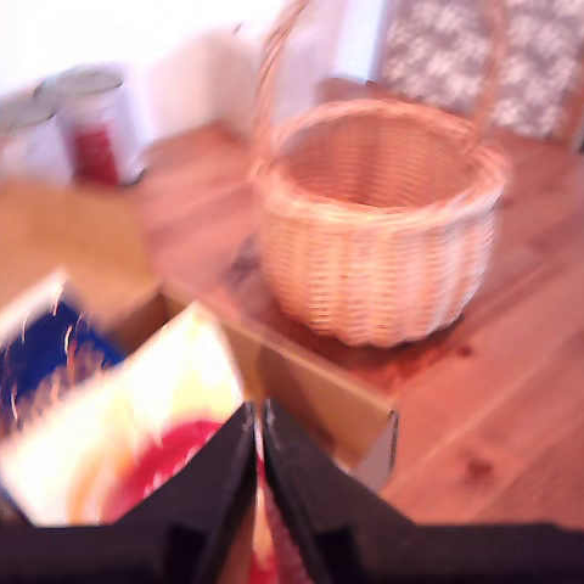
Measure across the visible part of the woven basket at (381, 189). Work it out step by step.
Real size: about 18.1 cm
Edge pixels: (253, 173), (507, 173)
Size in pixels = 507 - 253 = 254 px
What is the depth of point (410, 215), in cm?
35.2
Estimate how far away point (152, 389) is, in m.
0.274
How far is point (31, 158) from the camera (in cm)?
55.2
